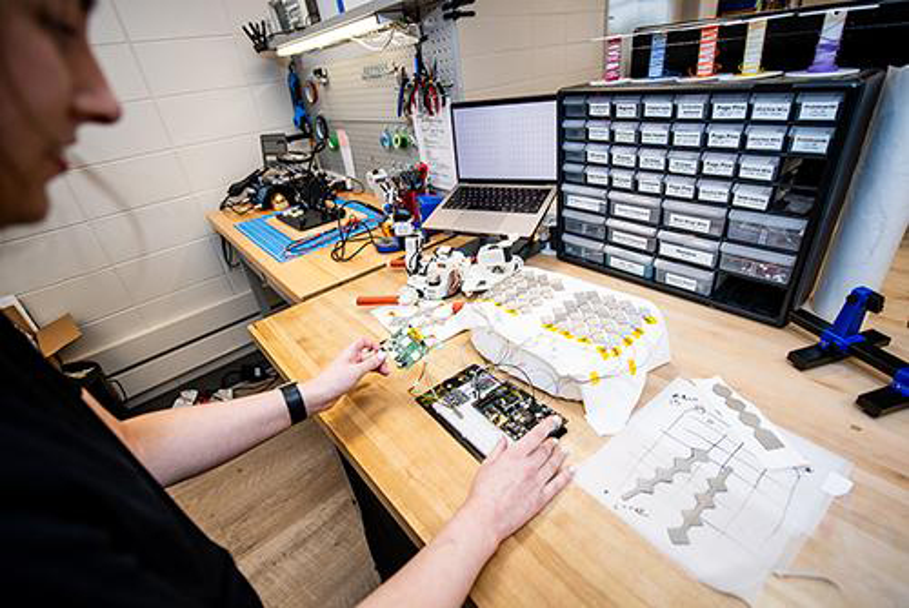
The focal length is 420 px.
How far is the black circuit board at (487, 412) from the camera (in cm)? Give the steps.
Edges: (415, 399), (559, 416)
True span ≈ 25.5 cm
Span in pixels = √((559 − 415)² + (416 − 399)²) = 145 px
Distance from the camera = focal length × true span ÷ span in pixels = 420 × 25.5 ÷ 145 = 73.9 cm
